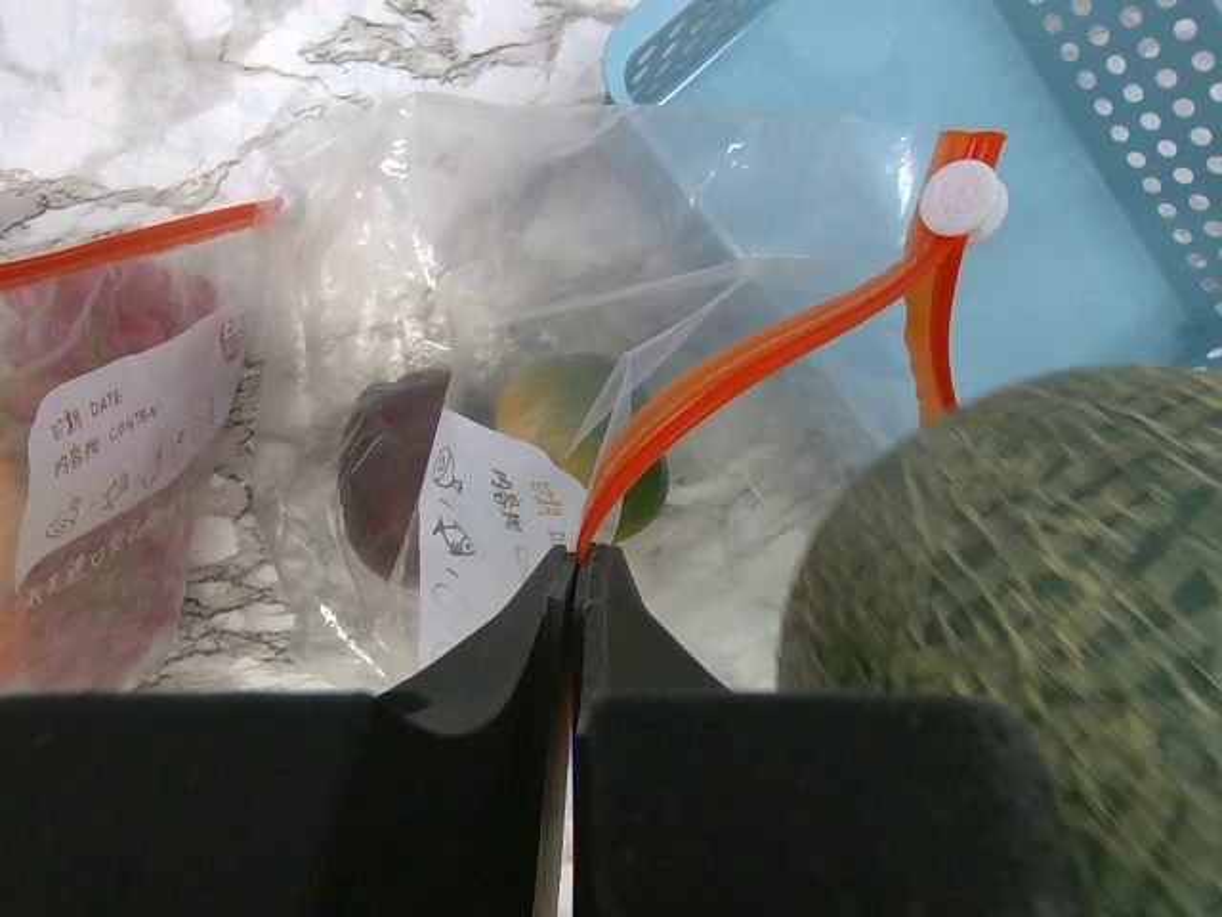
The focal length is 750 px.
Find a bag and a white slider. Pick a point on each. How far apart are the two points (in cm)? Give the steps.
Bag: at (573, 211), depth ≈ 32.8 cm
White slider: at (965, 197), depth ≈ 13.8 cm
Gap across the image ≈ 10.5 cm
Depth gap = 32.8 - 13.8 = 19.0 cm
Straight-line distance = √(gap across the image² + depth gap²) = √(10.5² + 19.0²) = 21.7 cm
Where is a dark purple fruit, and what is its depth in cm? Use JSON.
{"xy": [388, 459], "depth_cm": 31.9}
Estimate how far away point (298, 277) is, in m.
0.317
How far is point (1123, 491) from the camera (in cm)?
10.5
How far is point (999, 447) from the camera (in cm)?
12.2
